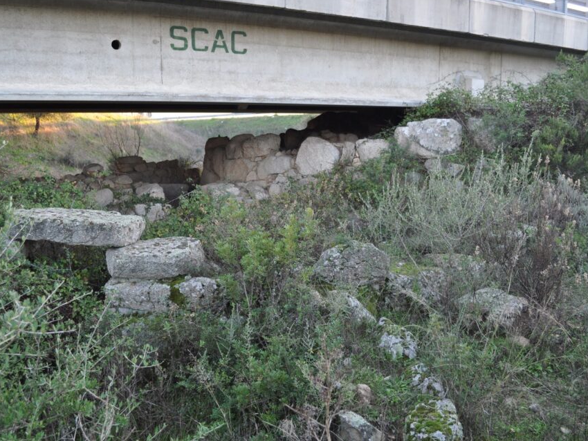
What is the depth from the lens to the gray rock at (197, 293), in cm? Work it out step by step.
Opposite edges: (176, 287), (218, 287)
Physical size parallel to the image plane ≈ 35.8 cm
Size in pixels = 218 - 176 = 42 px
Focal length ≈ 570 px
Distance = focal length · physical size / size in pixels = 570 · 35.8 / 42 = 485.9 cm
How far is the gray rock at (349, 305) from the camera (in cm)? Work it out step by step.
Opposite edges: (329, 292), (377, 322)
Physical size parallel to the image plane ≈ 46.0 cm
Size in pixels = √((377 - 329)² + (322 - 292)²) = 57 px
Distance = focal length · physical size / size in pixels = 570 · 46.0 / 57 = 460.0 cm
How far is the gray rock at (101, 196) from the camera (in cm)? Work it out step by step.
Opposite edges: (92, 197), (114, 197)
Physical size parallel to the image plane ≈ 32.1 cm
Size in pixels = 114 - 92 = 22 px
Distance = focal length · physical size / size in pixels = 570 · 32.1 / 22 = 831.7 cm
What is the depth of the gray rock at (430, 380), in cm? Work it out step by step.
Opposite edges: (412, 366), (444, 397)
Physical size parallel to the image plane ≈ 31.2 cm
Size in pixels = √((444 - 412)² + (397 - 366)²) = 45 px
Distance = focal length · physical size / size in pixels = 570 · 31.2 / 45 = 395.2 cm
